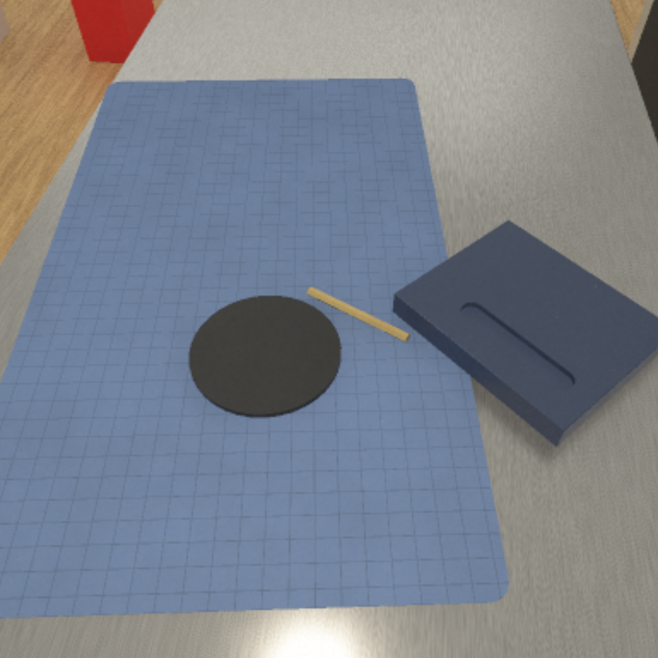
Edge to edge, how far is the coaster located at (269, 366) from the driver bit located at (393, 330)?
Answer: 0.8 cm
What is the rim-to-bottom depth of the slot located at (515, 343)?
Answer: 0.4 cm
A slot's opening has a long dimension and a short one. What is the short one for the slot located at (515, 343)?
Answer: 1.6 cm
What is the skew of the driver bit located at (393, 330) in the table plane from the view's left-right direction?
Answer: 34°
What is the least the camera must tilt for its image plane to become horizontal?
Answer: 41°
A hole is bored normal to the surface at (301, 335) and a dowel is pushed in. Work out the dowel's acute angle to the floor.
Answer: 90°
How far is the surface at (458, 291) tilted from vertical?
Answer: 90°
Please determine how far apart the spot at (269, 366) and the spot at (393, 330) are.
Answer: 8.5 cm
